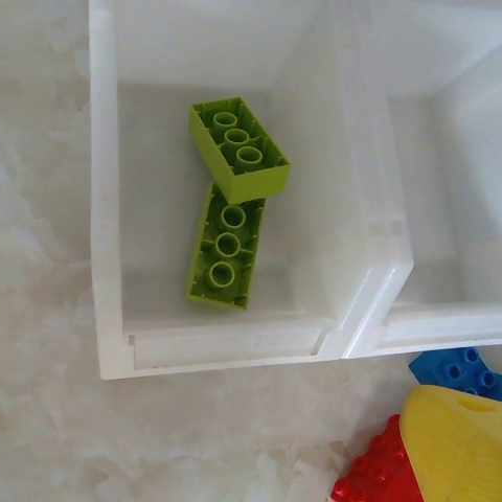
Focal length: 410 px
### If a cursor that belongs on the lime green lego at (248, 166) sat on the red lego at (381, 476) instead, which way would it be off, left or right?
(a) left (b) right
(b) right

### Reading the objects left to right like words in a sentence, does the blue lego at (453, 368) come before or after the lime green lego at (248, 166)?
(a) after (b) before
(a) after

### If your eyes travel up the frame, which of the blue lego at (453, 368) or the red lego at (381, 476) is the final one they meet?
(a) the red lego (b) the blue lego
(b) the blue lego

